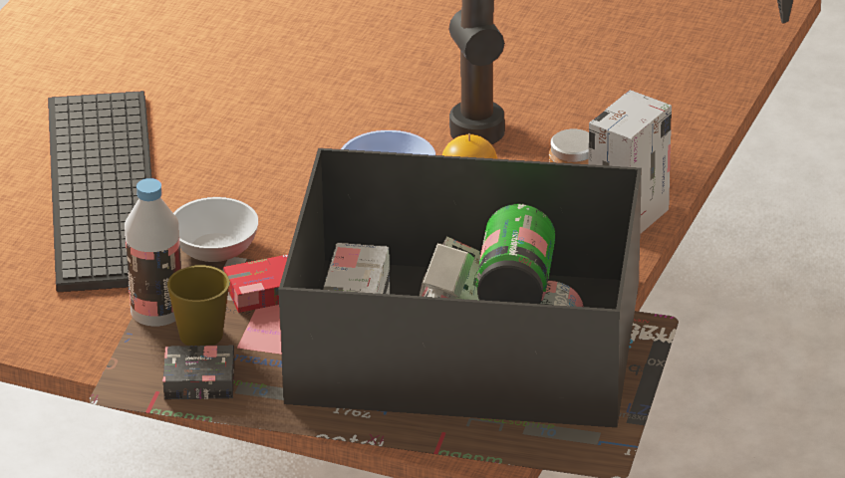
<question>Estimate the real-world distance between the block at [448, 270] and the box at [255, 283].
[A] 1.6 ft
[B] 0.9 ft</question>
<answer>[B] 0.9 ft</answer>
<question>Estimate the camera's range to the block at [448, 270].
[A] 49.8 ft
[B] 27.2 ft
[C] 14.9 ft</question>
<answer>[C] 14.9 ft</answer>
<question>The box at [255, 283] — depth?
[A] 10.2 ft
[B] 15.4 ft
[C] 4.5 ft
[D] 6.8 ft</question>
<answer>[B] 15.4 ft</answer>
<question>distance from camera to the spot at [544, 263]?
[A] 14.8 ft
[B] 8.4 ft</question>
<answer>[A] 14.8 ft</answer>
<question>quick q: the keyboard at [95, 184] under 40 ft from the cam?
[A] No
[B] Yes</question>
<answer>[B] Yes</answer>
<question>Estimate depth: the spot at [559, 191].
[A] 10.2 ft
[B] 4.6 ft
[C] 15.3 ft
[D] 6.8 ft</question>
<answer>[C] 15.3 ft</answer>
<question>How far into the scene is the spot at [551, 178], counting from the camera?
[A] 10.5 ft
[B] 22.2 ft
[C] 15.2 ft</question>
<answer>[C] 15.2 ft</answer>
